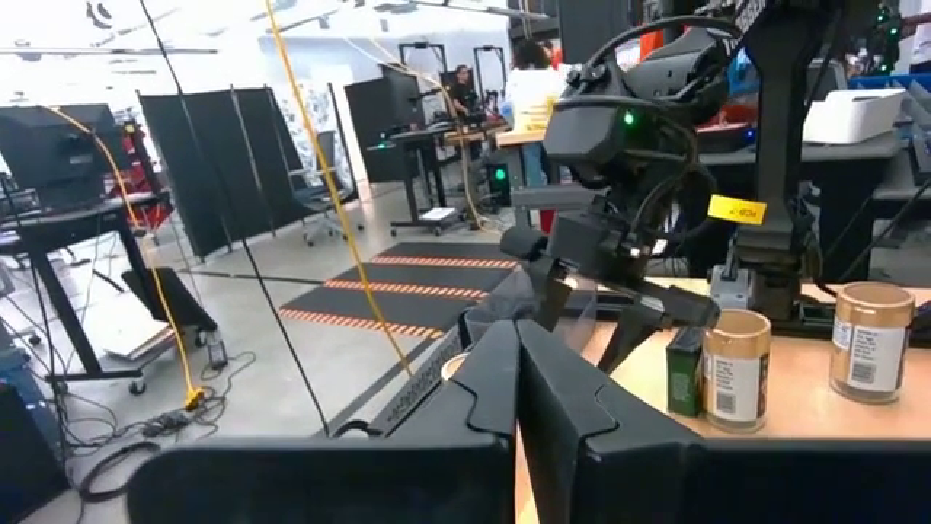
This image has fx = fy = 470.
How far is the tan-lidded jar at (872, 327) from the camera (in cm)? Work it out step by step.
True size ≈ 12.1 cm
Edges: (863, 400), (878, 282)
Apparent size = √((878 − 863)² + (400 − 282)²) = 119 px
Depth = focal length × true size / apparent size = 470 × 12.1 / 119 = 47.8 cm
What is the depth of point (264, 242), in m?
5.245
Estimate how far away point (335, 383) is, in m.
2.316
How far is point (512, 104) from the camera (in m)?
2.385
